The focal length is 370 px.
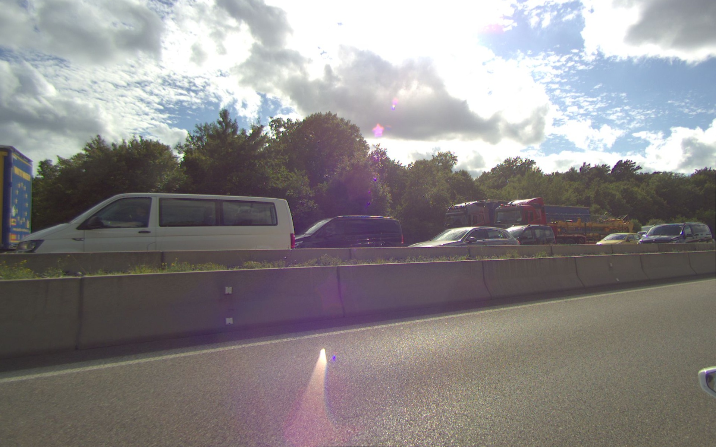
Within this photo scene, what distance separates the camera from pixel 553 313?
6241 mm

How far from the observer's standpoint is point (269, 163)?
35529 mm

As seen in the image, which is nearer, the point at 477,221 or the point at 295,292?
the point at 295,292

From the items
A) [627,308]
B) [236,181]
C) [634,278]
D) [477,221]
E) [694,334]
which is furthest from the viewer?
[236,181]

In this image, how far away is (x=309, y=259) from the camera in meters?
7.16

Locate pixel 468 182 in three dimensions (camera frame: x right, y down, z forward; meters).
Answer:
(19.15, -7.49, 65.06)

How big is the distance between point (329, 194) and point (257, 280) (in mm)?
33227

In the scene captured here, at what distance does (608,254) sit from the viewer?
35.0ft

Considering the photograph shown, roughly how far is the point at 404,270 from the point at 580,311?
319 cm

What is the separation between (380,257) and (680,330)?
474 centimetres

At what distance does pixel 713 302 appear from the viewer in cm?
747

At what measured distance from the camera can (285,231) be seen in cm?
848

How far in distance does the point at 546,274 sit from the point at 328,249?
5521 mm

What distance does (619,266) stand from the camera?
1087 cm

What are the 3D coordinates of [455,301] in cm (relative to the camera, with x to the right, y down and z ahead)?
(186, 142, 718)

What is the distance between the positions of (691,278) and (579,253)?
4.48 m

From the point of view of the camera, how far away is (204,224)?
24.9ft

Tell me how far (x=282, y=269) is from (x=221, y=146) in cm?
3766

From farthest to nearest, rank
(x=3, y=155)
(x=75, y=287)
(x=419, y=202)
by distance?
(x=419, y=202)
(x=3, y=155)
(x=75, y=287)

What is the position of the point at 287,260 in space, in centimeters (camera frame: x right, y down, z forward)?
(-124, 56, 625)

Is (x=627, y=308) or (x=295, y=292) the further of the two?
(x=627, y=308)

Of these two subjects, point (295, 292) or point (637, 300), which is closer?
point (295, 292)

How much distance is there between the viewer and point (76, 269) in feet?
17.7
